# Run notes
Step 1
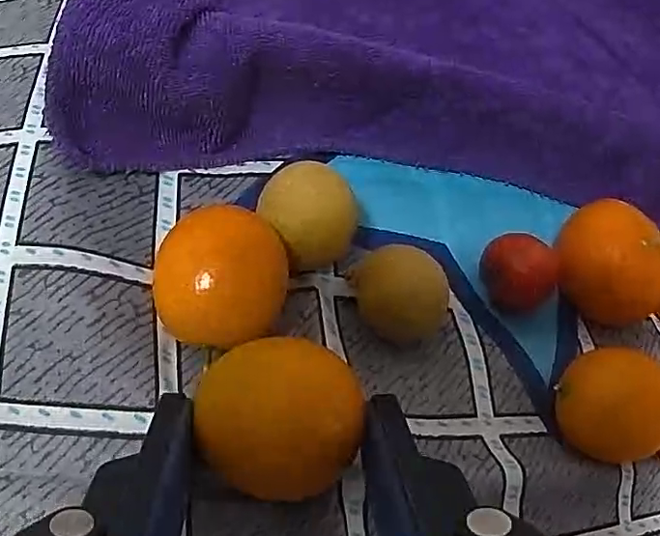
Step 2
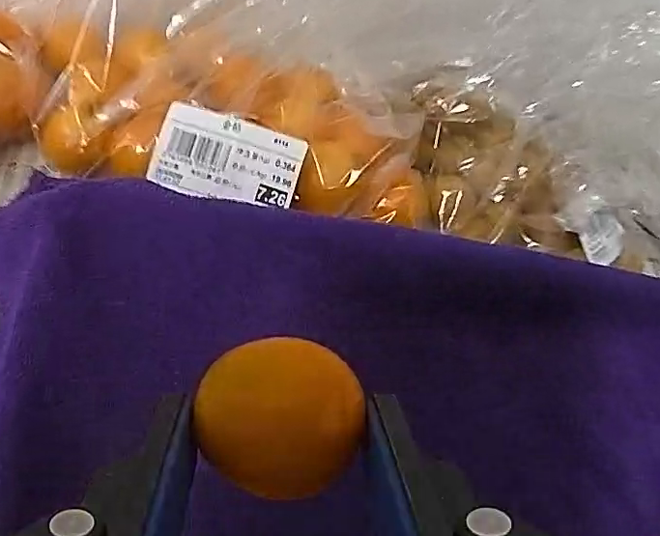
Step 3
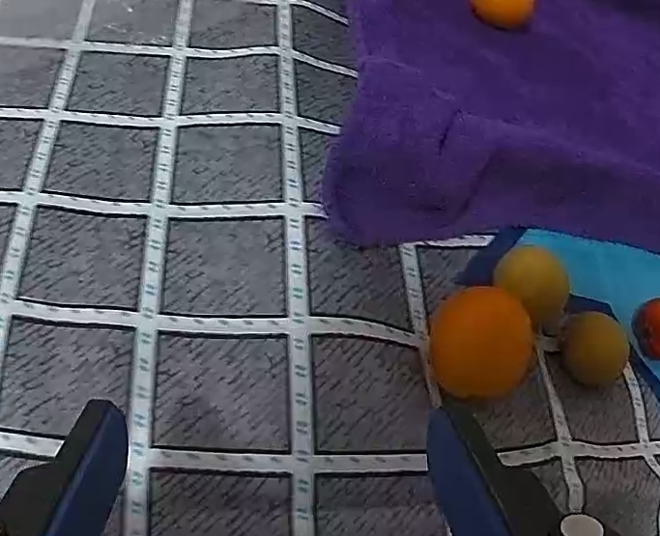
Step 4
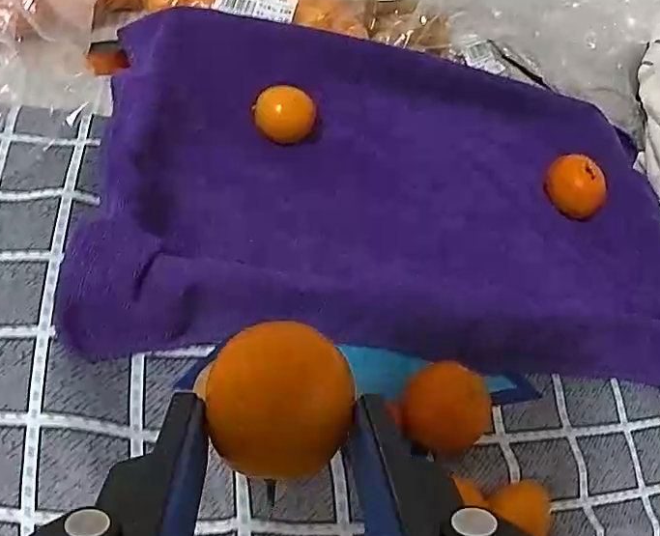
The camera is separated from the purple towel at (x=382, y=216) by 330 mm.
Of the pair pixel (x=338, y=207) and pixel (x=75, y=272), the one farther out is pixel (x=338, y=207).
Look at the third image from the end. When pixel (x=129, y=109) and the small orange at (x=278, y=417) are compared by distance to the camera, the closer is the small orange at (x=278, y=417).
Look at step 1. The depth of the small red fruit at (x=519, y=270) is 162 mm.
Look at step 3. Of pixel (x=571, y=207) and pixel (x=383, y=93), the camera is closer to pixel (x=383, y=93).
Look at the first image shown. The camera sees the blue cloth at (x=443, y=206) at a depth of 187 mm.
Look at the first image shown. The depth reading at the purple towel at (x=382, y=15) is 231 mm.
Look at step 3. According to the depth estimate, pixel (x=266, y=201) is 190 mm from the camera.
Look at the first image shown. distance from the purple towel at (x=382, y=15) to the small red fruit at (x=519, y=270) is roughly 130 mm
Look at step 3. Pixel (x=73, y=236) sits 169 mm from the camera.
